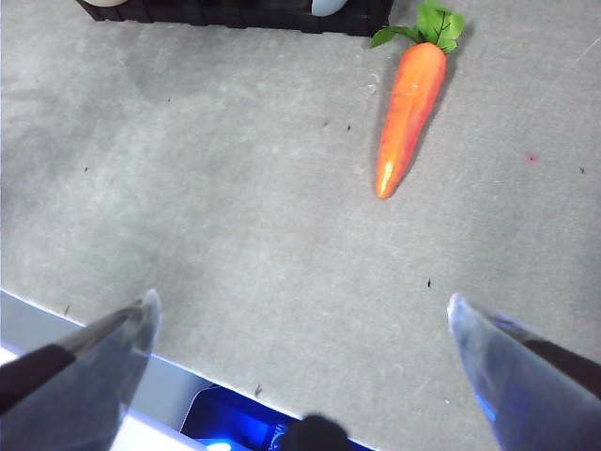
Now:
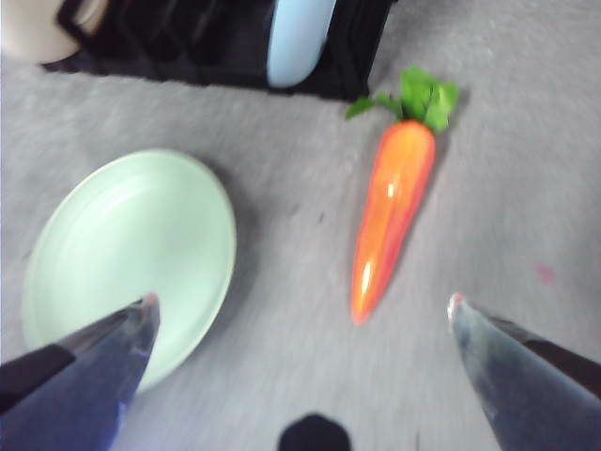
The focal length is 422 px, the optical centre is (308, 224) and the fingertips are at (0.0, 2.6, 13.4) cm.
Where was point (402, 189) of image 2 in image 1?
[419, 94]
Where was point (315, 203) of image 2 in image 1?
[343, 117]
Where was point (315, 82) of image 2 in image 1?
[344, 16]
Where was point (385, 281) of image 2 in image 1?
[404, 167]
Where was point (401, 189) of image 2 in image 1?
[418, 93]
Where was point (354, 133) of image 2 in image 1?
[376, 61]
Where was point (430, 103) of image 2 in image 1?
[442, 30]
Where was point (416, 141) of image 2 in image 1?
[431, 57]
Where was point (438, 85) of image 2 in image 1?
[448, 15]
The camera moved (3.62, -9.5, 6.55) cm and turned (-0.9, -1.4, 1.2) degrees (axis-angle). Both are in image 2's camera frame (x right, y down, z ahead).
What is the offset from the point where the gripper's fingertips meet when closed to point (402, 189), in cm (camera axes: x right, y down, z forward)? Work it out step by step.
Same point in image 1: (419, 94)
Lens distortion: small
With the camera's turn undone = (419, 94) rotated by (0.9, 1.4, -1.2) degrees = (428, 83)
Disparity in y = 83 - 189 = -106 px
Pixels from centre = 83 - 224 = -141 px
Depth = (focal length · move down - pixels from centre · move ahead) / disparity = (422 · (-9.5) - (-141) · 6.55) / (-106) = (-4009 - (-923.55)) / (-106) = -3085.45 / (-106) = 29.1 cm
Right of the camera = (x - centre x) · depth / focal length = (402 - 308) · 29.1 / 422 = 6.5 cm
Down from the camera = (y - centre y) · depth / focal length = (189 - 224) · 29.1 / 422 = -2.4 cm
From the fingertips = (right, down, depth) - fingertips = (6.5, -2.4, 29.1) - (0.0, 2.6, 13.4) = (6.5, -5.0, 15.7) cm
Between the fingers? no
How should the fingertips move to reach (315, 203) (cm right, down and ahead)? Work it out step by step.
Same point in image 1: (343, 117)
Lens distortion: small
With the camera's turn undone = (343, 117) rotated by (0.9, 1.4, -1.2) degrees = (351, 109)
Disparity in y = 109 - 203 = -94 px
Pixels from centre = 109 - 224 = -115 px
Depth = (focal length · move down - pixels from centre · move ahead) / disparity = (422 · (-9.5) - (-115) · 6.55) / (-94) = (-4009 - (-753.25)) / (-94) = -3255.75 / (-94) = 34.6 cm
Right of the camera = (x - centre x) · depth / focal length = (315 - 308) · 34.6 / 422 = 0.6 cm
Down from the camera = (y - centre y) · depth / focal length = (203 - 224) · 34.6 / 422 = -1.7 cm
From the fingertips = (right, down, depth) - fingertips = (0.6, -1.7, 34.6) - (0.0, 2.6, 13.4) = (0.6, -4.3, 21.2) cm
Between the fingers? no
